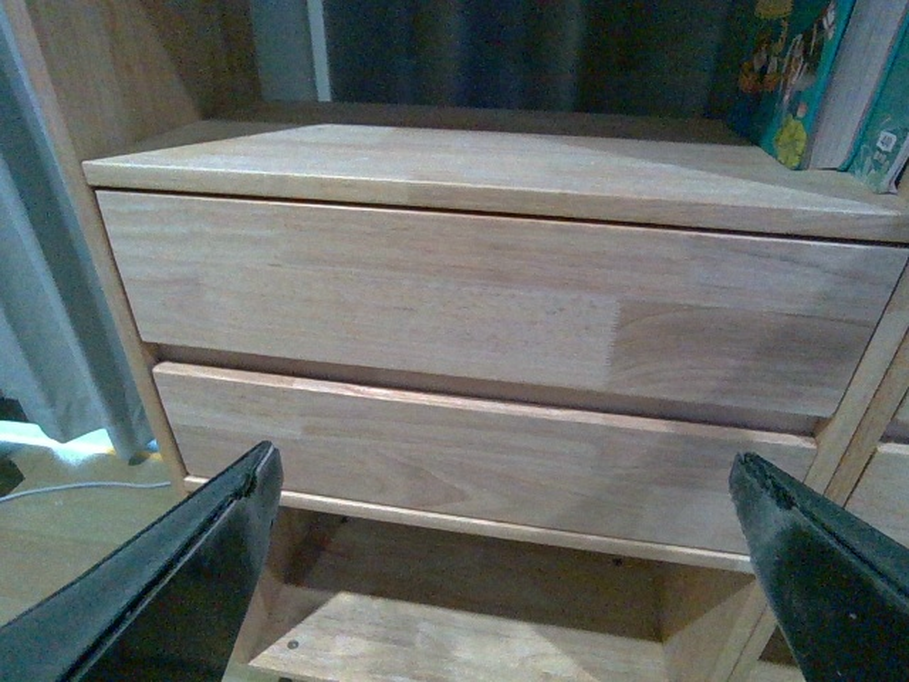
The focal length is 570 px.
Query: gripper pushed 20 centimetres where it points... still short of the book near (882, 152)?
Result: Yes.
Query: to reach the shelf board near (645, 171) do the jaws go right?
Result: Yes.
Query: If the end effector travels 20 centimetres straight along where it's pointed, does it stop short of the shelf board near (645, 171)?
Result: Yes.
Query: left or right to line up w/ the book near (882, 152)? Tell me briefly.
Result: Should be right.
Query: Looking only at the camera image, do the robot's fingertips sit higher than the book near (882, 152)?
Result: No.
